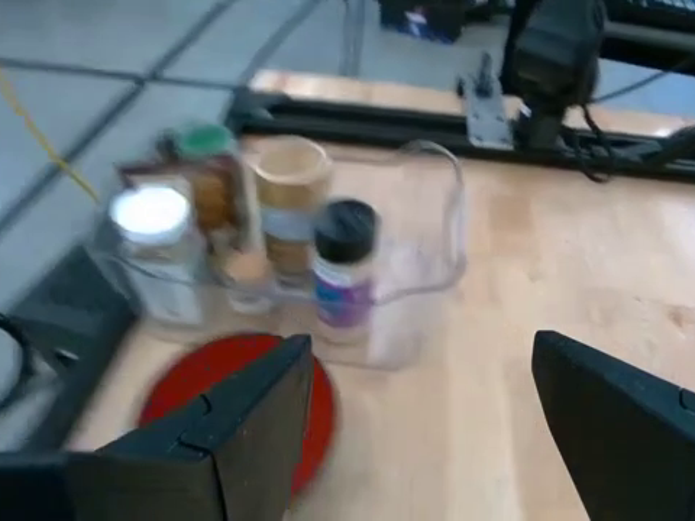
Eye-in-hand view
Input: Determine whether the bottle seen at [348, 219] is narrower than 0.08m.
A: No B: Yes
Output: B: Yes
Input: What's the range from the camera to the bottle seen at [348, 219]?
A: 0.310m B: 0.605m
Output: A: 0.310m
